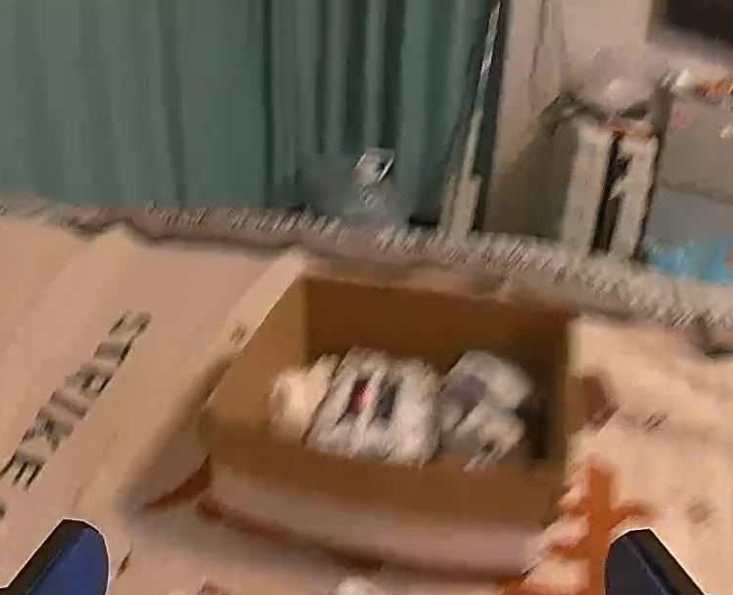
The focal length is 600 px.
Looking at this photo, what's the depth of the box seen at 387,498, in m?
0.33 meters
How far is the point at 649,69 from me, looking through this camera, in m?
1.74 meters
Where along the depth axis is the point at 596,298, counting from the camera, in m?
0.64 meters
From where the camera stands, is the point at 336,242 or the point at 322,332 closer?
The point at 322,332
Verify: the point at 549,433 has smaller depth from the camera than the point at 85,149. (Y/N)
Y
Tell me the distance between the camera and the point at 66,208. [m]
0.82 meters
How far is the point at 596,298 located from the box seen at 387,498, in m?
0.42 meters
